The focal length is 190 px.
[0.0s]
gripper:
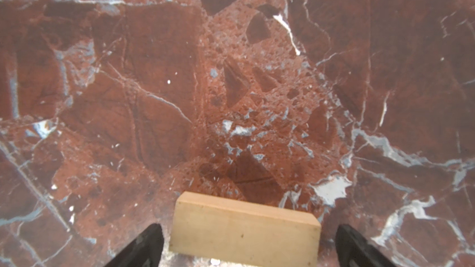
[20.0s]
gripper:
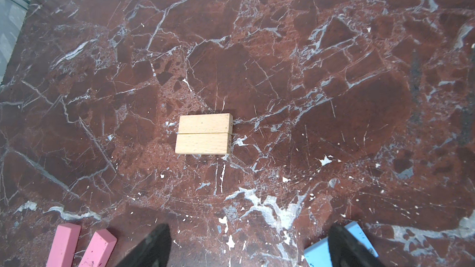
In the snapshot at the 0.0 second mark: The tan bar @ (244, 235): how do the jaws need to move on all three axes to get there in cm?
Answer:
left 0.0 centimetres, then down 0.2 centimetres, then forward 0.0 centimetres
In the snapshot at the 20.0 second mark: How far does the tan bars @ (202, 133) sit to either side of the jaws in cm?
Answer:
left 5.6 centimetres
